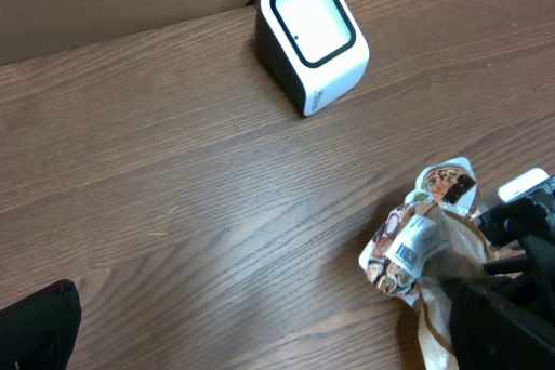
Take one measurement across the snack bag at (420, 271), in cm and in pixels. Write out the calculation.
Real size ≈ 10.5 cm
Edge pixels: (373, 284), (492, 254)
Size in the image = sqrt((492 - 373)^2 + (284 - 254)^2) = 123 px
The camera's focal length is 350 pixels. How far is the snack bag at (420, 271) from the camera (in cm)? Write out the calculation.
Depth = focal length * real size / size in the image = 350 * 10.5 / 123 = 29.9 cm
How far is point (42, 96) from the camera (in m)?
0.39
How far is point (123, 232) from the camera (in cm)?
35.3
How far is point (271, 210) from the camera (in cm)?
37.4
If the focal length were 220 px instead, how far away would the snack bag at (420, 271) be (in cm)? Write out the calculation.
Depth = focal length * real size / size in the image = 220 * 10.5 / 123 = 18.8 cm
